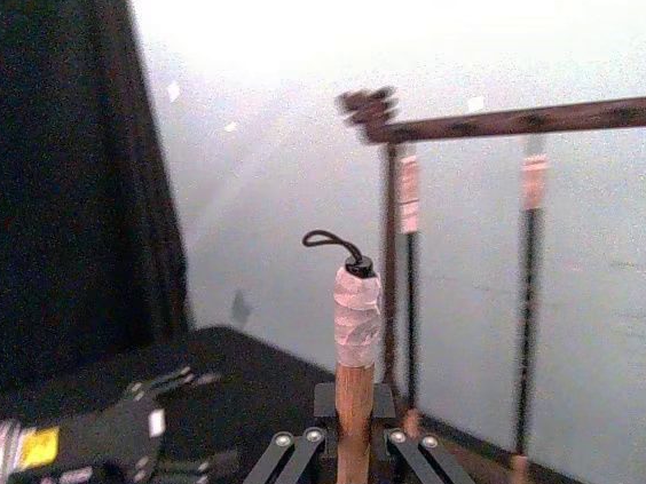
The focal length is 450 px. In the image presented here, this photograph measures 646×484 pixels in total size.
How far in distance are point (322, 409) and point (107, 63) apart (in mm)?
905

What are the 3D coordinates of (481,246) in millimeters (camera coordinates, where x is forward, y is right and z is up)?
(452, 160, -5)

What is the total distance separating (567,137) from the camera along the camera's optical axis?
1.231 ft

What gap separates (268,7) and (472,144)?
0.355 metres

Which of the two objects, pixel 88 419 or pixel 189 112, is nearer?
pixel 88 419

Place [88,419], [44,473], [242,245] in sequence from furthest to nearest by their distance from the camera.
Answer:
[242,245]
[88,419]
[44,473]

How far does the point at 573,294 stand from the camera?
1.297 feet

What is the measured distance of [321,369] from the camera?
2.224ft

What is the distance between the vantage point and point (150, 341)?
0.939m

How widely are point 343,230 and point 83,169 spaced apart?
1.797 feet

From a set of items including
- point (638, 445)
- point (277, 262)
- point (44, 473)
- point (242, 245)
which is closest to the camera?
point (44, 473)

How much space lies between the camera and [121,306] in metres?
0.907

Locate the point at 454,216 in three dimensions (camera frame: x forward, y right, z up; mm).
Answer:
(469, 137, 26)

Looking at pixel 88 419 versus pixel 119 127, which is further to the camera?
pixel 119 127

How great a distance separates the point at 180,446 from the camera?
52.4cm

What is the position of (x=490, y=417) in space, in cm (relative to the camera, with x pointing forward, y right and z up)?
(48.3, 18.4, -19.2)

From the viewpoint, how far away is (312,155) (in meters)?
0.606

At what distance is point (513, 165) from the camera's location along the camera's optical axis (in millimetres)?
412

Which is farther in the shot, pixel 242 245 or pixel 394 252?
pixel 242 245

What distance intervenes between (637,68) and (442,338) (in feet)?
1.032

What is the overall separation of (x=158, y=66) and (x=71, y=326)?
0.514 metres

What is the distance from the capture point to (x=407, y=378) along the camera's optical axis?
328 millimetres
